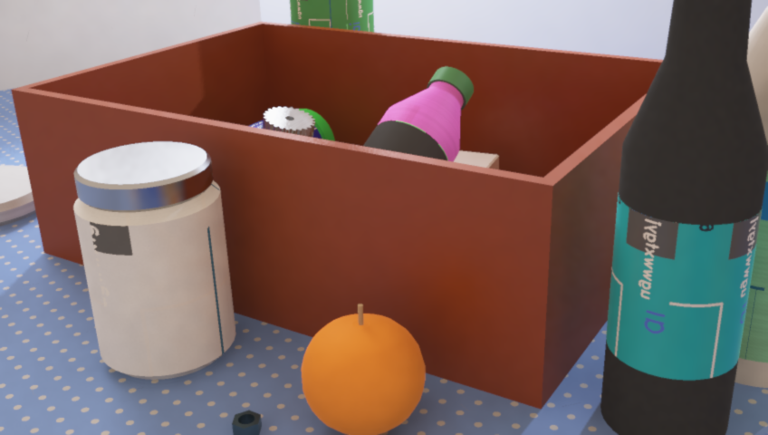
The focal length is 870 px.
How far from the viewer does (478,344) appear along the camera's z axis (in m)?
0.441

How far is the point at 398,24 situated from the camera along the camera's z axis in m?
2.836

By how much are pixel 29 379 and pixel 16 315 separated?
0.079 metres

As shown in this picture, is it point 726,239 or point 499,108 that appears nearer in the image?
point 726,239

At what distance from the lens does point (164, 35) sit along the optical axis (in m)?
1.171

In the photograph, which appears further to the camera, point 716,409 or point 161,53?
point 161,53

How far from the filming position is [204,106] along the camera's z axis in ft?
2.372

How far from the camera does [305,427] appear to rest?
1.397ft

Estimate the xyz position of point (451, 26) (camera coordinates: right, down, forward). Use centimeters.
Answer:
(22.1, -62.4, 283.7)

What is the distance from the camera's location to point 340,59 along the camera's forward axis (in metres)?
0.734

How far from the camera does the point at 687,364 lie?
381mm

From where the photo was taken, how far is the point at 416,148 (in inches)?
21.35

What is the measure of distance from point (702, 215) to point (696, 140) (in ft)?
0.101

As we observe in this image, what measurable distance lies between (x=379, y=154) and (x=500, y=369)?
0.408 ft

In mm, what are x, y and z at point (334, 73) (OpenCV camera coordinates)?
(-42, -123, 743)

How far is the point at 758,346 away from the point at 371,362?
0.657ft

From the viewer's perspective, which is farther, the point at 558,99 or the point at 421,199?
the point at 558,99

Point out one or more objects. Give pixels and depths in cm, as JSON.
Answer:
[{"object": "jar", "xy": [155, 258], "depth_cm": 43.4}, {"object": "nut", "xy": [246, 423], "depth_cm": 42.8}]
